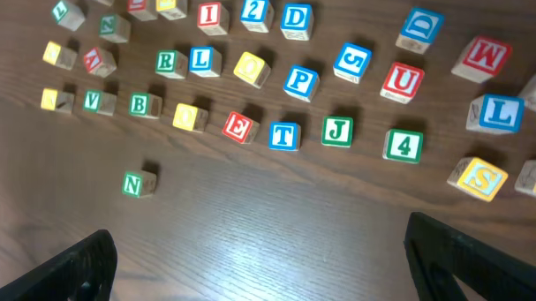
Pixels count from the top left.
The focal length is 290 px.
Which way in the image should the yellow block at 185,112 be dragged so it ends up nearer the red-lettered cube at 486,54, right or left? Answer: right
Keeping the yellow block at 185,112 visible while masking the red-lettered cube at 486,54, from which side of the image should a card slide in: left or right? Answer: right
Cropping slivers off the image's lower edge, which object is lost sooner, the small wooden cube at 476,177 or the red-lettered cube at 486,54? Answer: the small wooden cube
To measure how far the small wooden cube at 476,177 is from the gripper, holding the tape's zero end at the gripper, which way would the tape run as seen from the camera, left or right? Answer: right
